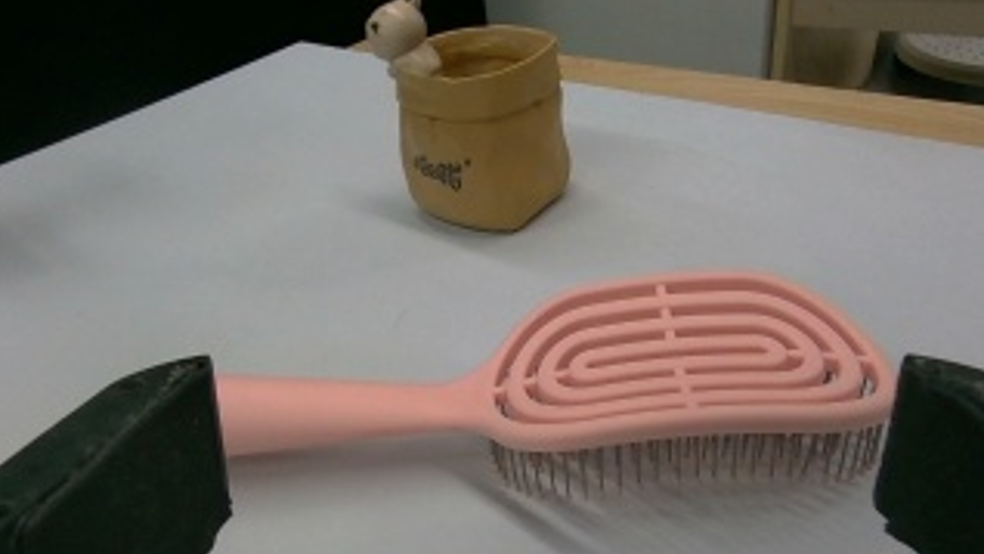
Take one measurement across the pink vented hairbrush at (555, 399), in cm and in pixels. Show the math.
Real size ~ 6.0 cm
Edge pixels: (549, 304), (562, 493)
Size in the image = sqrt((562 - 549)**2 + (493 - 304)**2) = 189 px
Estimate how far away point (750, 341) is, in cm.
19.6
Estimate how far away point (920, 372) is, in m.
0.082
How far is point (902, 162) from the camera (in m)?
0.318
